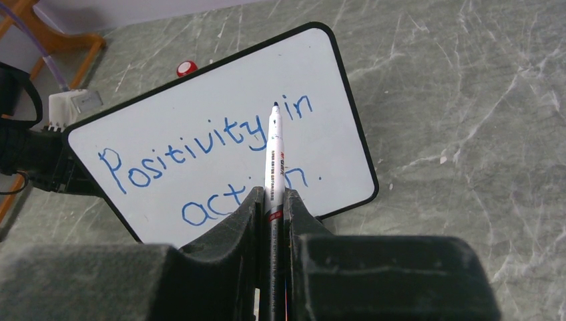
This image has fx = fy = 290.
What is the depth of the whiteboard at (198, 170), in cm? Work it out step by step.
Real size ≈ 29.6 cm
Opposite edges: (112, 207), (355, 105)
Size in pixels = √((355 − 112)² + (207 − 105)²) = 264 px
Depth = focal length × real size ÷ size in pixels = 290 × 29.6 ÷ 264 = 32.5 cm
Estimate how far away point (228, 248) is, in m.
0.08
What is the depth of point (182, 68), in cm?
47.8
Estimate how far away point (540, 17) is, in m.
0.43
